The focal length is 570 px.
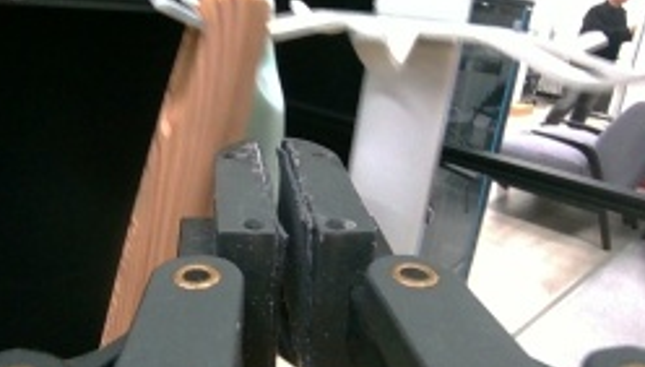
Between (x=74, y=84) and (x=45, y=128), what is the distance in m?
0.111

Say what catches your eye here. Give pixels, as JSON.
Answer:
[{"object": "pale green handle", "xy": [261, 79]}]

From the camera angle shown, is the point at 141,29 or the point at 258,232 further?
the point at 141,29

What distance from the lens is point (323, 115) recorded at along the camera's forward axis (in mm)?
1382

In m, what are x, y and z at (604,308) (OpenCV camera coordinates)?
(1.078, 0.483, 2.384)

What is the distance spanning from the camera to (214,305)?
66mm

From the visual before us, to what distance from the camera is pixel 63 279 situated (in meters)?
1.269

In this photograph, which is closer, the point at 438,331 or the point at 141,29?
the point at 438,331

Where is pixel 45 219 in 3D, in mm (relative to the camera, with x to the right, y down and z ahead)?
(-616, 82, 1185)

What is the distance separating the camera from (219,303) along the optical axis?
0.217 ft

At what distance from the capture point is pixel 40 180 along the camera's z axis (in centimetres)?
114.7

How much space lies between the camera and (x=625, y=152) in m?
2.976

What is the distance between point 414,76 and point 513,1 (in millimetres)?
1744

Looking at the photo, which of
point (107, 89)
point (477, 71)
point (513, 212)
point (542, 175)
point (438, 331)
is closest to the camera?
point (438, 331)

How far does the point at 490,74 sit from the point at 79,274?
1289 mm

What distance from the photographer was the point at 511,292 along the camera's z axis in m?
2.404

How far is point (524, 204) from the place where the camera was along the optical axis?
3.539 metres

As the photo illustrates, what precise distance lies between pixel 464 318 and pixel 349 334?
22 millimetres
